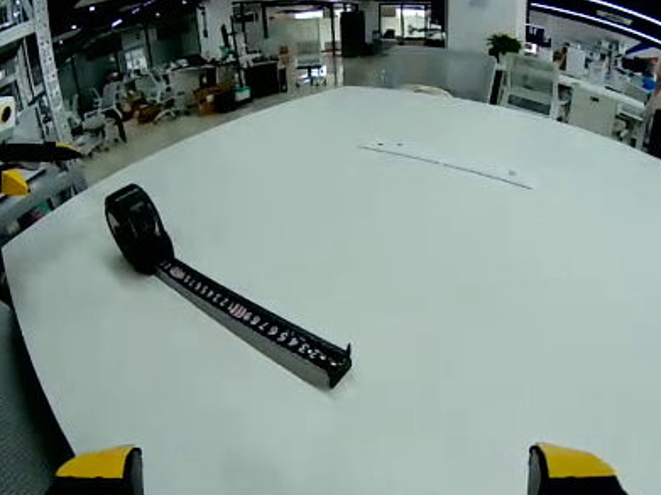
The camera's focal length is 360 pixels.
Along the camera's viewing axis, the spot at pixel (223, 377) is twenty-four centimetres out.
Along the camera's viewing axis, the spot at pixel (548, 103) is two hundred twenty-seven centimetres out.
Along the camera's viewing axis, the spot at pixel (560, 19) is three hundred ninety-eight centimetres out.
Along the camera's viewing axis, the spot at pixel (294, 333) is twenty-five centimetres out.
Along the camera's viewing axis, the spot at pixel (374, 468) is eighteen centimetres out.
Along the camera's viewing axis, the spot at pixel (152, 32) is four hundred eighty-one centimetres out.
